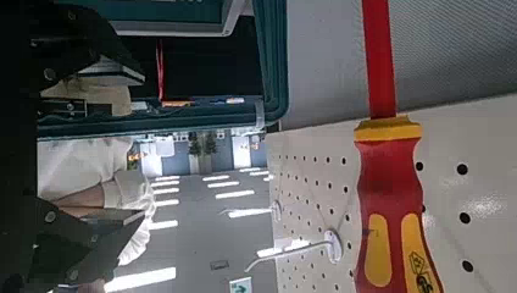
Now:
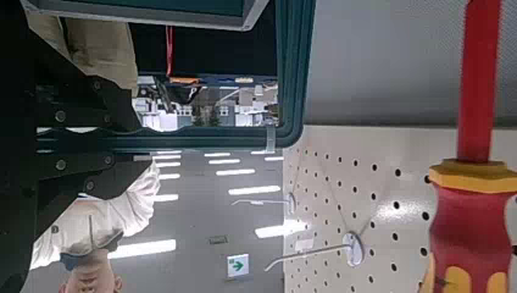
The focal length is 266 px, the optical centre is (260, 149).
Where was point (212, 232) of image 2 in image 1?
[213, 257]
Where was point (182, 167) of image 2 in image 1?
[180, 193]
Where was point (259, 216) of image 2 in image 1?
[259, 238]
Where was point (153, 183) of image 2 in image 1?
[148, 206]
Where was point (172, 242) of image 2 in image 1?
[172, 270]
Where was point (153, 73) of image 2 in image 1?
[145, 99]
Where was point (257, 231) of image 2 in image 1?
[259, 252]
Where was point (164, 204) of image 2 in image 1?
[162, 231]
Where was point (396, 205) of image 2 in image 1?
hidden
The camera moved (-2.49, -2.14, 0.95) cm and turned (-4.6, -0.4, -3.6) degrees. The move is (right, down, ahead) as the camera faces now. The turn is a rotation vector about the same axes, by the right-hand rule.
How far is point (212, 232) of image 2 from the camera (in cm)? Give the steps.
Match in image 1: (213, 257)
Lens distortion: small
With the camera's turn undone = (213, 257) rotated by (4.6, 0.4, 3.6) degrees = (210, 230)
Disparity in x = 210 - 212 = -2 px, too small to triangulate
Depth by eye ≈ 344.4 cm
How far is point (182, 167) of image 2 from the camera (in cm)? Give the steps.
Match in image 1: (180, 193)
Lens distortion: small
With the camera's turn undone = (180, 193) rotated by (4.6, 0.4, 3.6) degrees = (181, 166)
Disparity in x = 181 - 182 = -1 px, too small to triangulate
Depth by eye ≈ 441.8 cm
